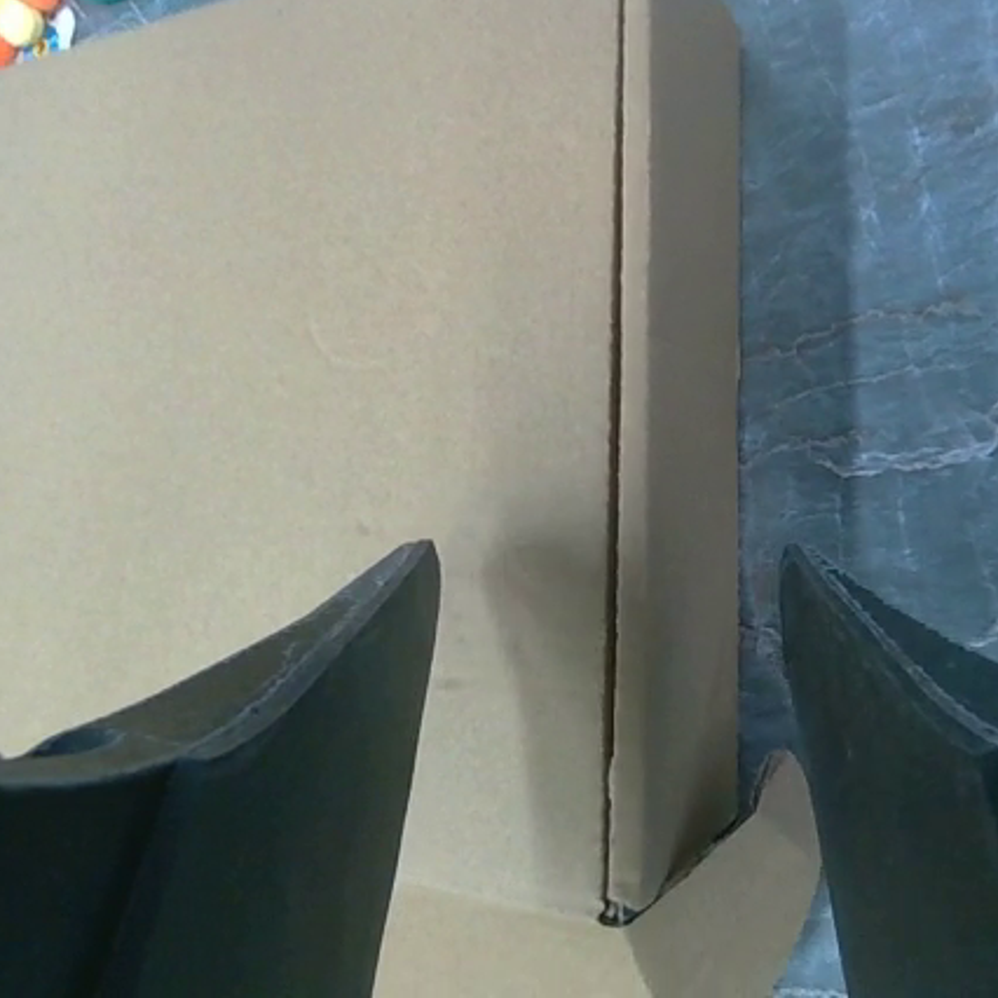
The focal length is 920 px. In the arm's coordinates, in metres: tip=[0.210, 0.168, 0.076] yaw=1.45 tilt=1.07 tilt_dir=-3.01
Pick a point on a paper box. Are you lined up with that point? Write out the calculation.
Paper box: at (286, 282)
Where the gripper would land, going straight down: (616, 566)
Gap right in the image ≈ -0.073 m
Gap up in the image ≈ 0.059 m
Image right, in the arm's axes = (cos(yaw), sin(yaw)) = (cos(1.45), sin(1.45)) = (0.121, 0.993)
Image up, in the arm's axes = (-sin(yaw), cos(yaw)) = (-0.993, 0.121)
Move = gap right * image right + gap up * image up = -0.073 * (0.121, 0.993) + 0.059 * (-0.993, 0.121) = (-0.067, -0.065) m
Goal = tip + move = (0.210, 0.168) + (-0.067, -0.065) = (0.143, 0.103) m
Distance to move = sqrt((-0.067)^2 + (-0.065)^2) = 0.093 m
Lined up (within 0.02 m)? 0.093 >= 0.02, so no
